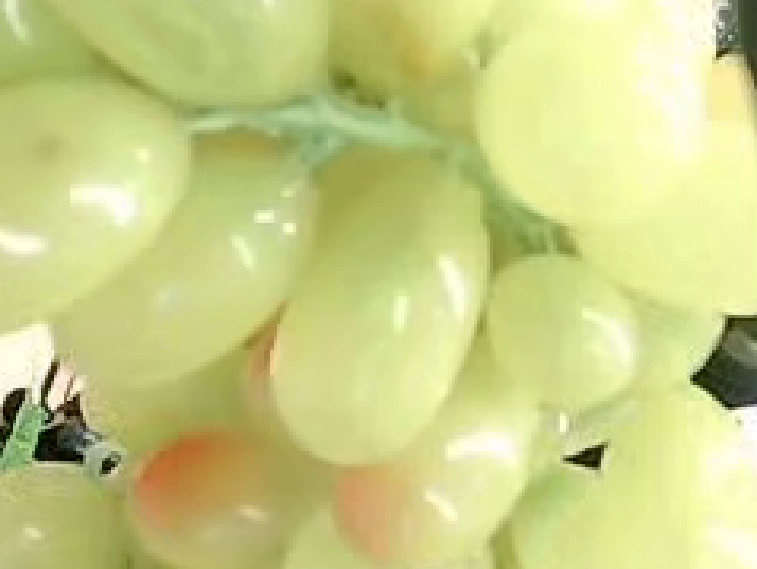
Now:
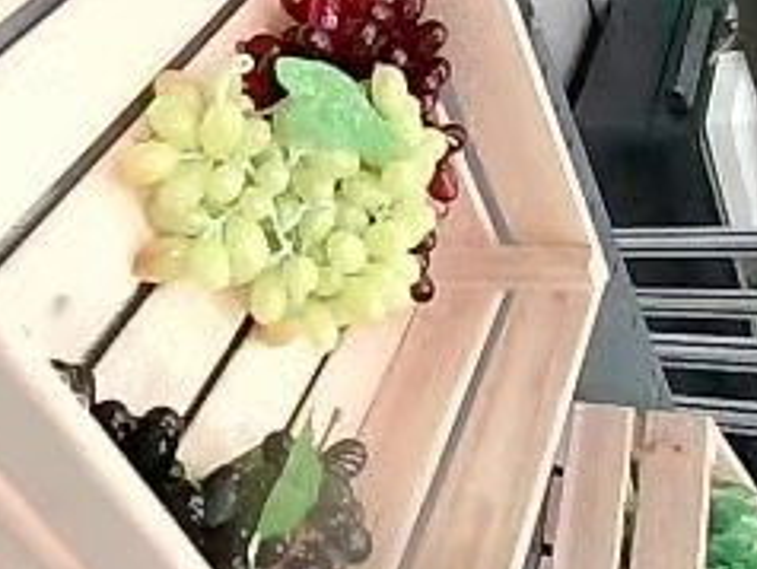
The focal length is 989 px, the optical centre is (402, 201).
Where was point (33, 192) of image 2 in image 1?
out of view
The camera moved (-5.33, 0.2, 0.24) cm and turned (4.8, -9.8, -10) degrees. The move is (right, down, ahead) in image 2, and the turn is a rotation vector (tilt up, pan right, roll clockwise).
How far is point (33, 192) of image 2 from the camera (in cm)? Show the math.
Same point in image 1: out of view, so can't triangulate
Estimated depth ≈ 35.3 cm
